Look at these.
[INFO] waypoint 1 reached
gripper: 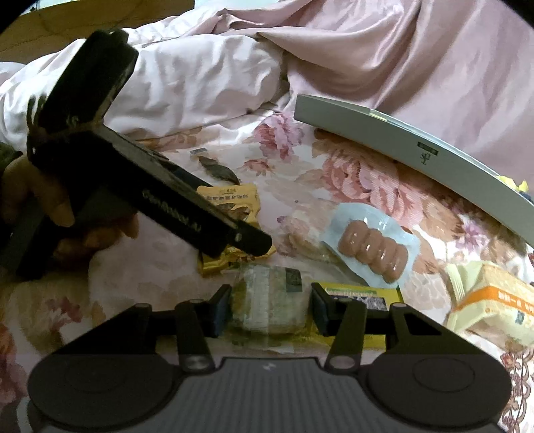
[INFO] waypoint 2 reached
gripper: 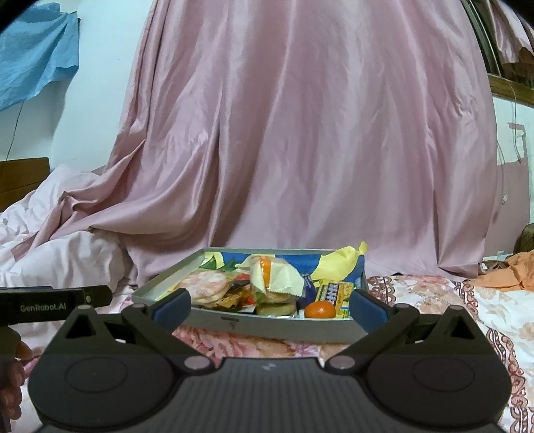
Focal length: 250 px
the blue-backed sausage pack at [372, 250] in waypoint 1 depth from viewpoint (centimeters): 19
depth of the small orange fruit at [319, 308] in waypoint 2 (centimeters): 27
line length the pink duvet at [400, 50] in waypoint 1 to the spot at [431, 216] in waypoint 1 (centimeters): 38
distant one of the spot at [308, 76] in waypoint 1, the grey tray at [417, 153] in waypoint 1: spot at [308, 76] in waypoint 1
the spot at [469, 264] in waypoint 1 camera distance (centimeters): 17
